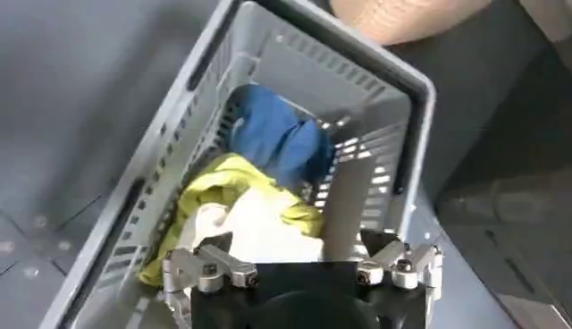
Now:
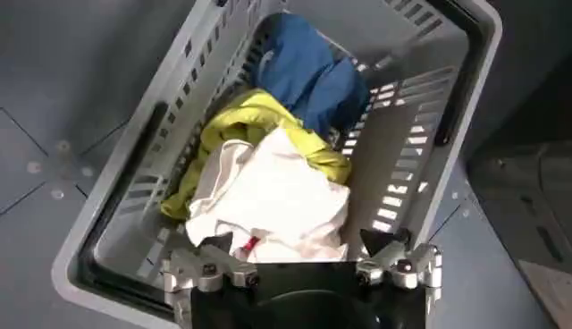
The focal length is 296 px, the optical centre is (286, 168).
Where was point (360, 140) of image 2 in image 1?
[330, 192]
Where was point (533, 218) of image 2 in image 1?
[500, 251]
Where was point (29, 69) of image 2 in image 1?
[10, 150]
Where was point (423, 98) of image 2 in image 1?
[380, 151]
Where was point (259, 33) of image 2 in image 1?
[230, 102]
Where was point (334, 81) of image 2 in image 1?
[301, 141]
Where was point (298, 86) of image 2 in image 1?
[269, 147]
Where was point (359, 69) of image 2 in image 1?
[324, 127]
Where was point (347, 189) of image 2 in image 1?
[320, 241]
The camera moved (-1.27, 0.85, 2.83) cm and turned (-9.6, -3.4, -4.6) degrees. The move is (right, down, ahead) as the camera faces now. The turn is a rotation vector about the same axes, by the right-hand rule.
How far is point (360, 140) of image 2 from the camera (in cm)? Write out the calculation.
Match in image 1: (330, 192)
Lens distortion: small
Corrected for the turn = (330, 192) rotated by (9.6, 3.4, 4.6) degrees = (348, 147)
Shift in x = 348 − 360 = -12 px
Pixels from centre = 348 − 286 = 62 px
Depth = (focal length × move right − pixels from centre × move ahead) / shift = (296 × (-1.27) − 62 × 2.83) / (-12) = (-375.92 − 175.46) / (-12) = -551.38 / (-12) = 45.9 cm
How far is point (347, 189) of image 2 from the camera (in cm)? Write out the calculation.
Match in image 1: (320, 241)
Lens distortion: small
Corrected for the turn = (320, 241) rotated by (9.6, 3.4, 4.6) degrees = (333, 194)
Shift in x = 333 − 347 = -14 px
Pixels from centre = 333 − 286 = 47 px
Depth = (focal length × move right − pixels from centre × move ahead) / shift = (296 × (-1.27) − 47 × 2.83) / (-14) = (-375.92 − 133.01) / (-14) = -508.93 / (-14) = 36.4 cm
